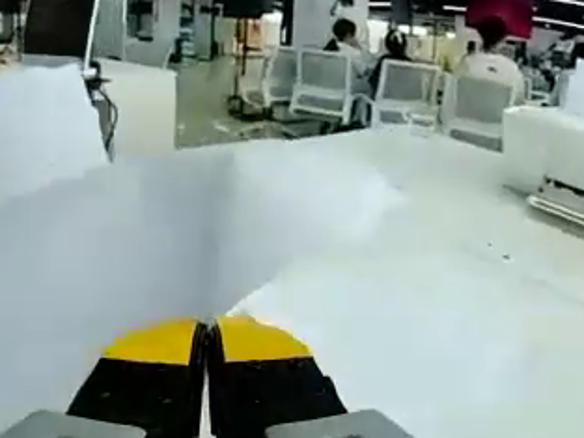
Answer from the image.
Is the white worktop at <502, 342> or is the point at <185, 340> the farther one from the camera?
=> the white worktop at <502, 342>
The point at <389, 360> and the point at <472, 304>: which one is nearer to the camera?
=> the point at <389, 360>
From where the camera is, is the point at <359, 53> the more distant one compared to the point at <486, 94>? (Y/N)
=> Y
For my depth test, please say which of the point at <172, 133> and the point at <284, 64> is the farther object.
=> the point at <284, 64>
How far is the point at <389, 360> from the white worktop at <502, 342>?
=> about 4.5 in
